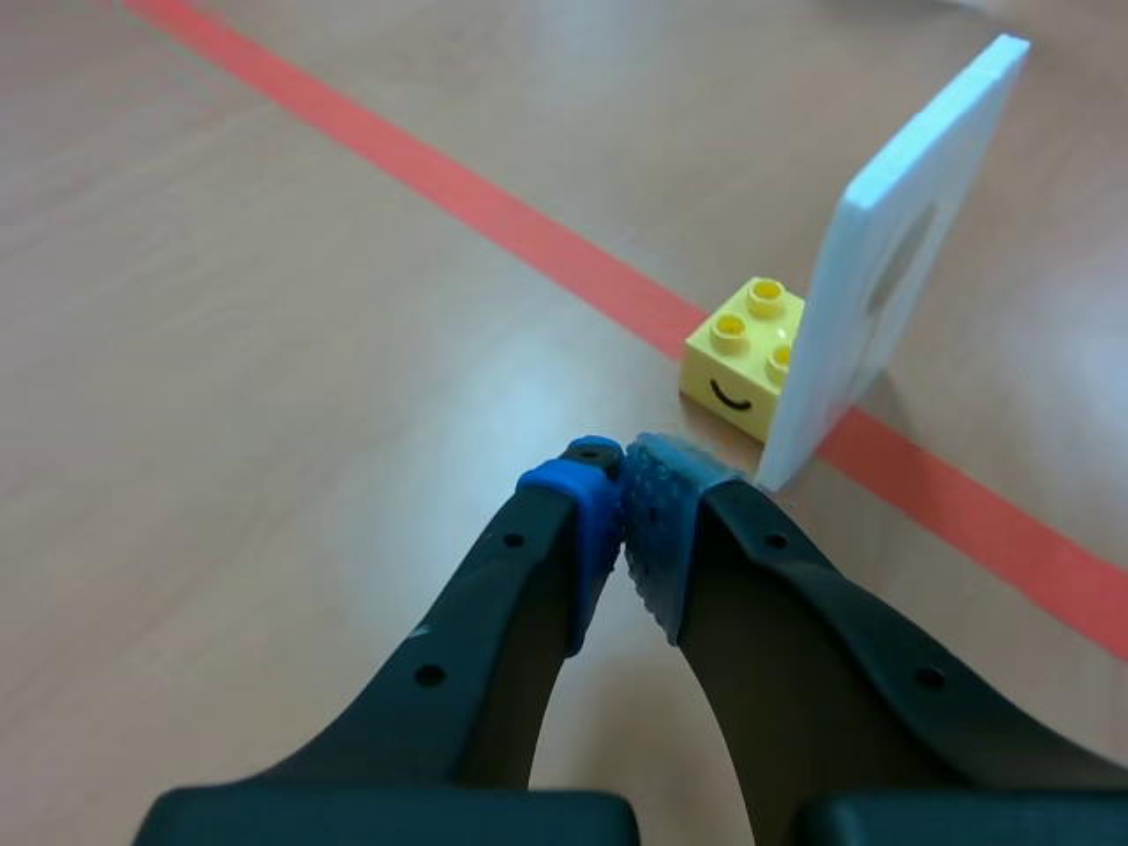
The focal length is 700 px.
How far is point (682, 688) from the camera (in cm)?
14.2
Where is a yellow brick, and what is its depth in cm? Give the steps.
Pixel: (737, 353)
Edges: (718, 412), (762, 278)
Size in the image = sqrt((762 - 718)**2 + (412 - 278)**2) = 141 px
Actual size ~ 3.6 cm
Depth = focal length * actual size / size in the image = 700 * 3.6 / 141 = 17.9 cm
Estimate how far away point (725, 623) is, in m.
0.096
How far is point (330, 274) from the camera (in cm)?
21.0
